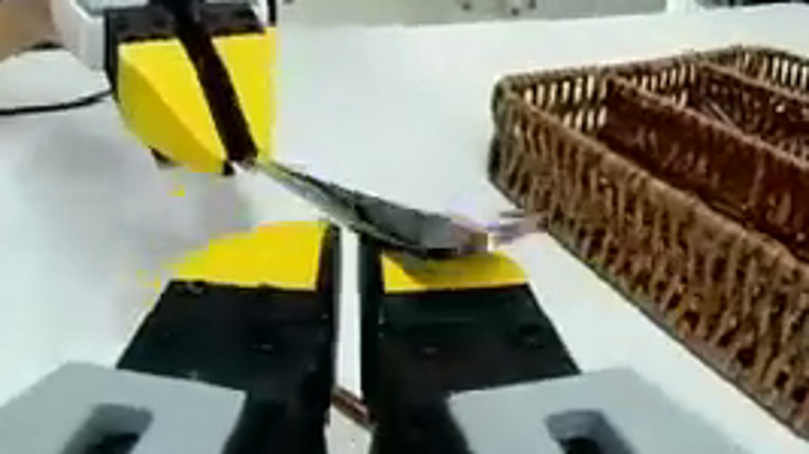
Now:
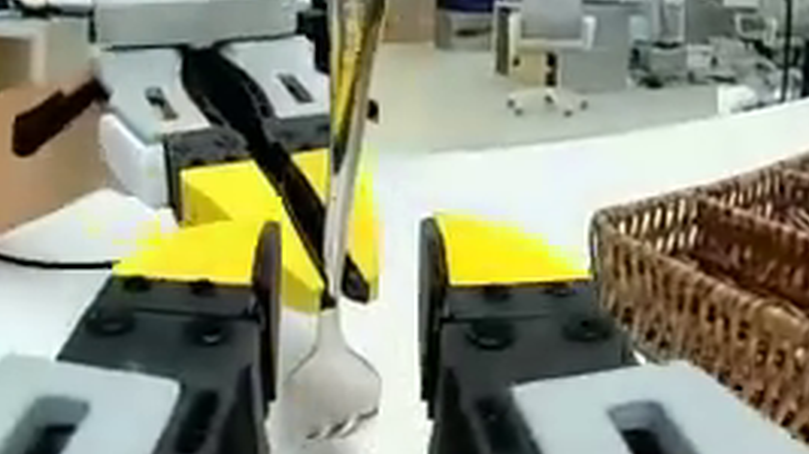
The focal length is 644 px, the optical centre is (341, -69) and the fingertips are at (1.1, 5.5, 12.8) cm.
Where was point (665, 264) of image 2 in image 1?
[561, 131]
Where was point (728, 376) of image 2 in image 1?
[616, 254]
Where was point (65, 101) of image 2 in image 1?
out of view
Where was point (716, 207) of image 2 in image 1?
[625, 87]
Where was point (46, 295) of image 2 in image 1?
out of view
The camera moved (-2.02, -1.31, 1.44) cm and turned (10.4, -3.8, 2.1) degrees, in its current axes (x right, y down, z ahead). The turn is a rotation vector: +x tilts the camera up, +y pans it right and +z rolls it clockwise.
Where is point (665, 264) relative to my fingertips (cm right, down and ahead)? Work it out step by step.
Match in image 1: (561, 131)
Lens distortion: too large to triangulate
Depth ≈ 22.1 cm
Right of the camera ≈ 13.7 cm
Down from the camera ≈ 14.2 cm
Offset = (right, down, depth) - fingertips = (13.7, 14.2, 22.1) - (1.1, 5.5, 12.8) = (12.6, 8.7, 9.3) cm
Between the fingers? no
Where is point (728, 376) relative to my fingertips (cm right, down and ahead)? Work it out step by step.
Match in image 1: (616, 254)
Lens distortion: too large to triangulate
Depth ≈ 16.7 cm
Right of the camera ≈ 14.8 cm
Down from the camera ≈ 17.0 cm
Offset = (right, down, depth) - fingertips = (14.8, 17.0, 16.7) - (1.1, 5.5, 12.8) = (13.7, 11.5, 3.9) cm
Between the fingers? no
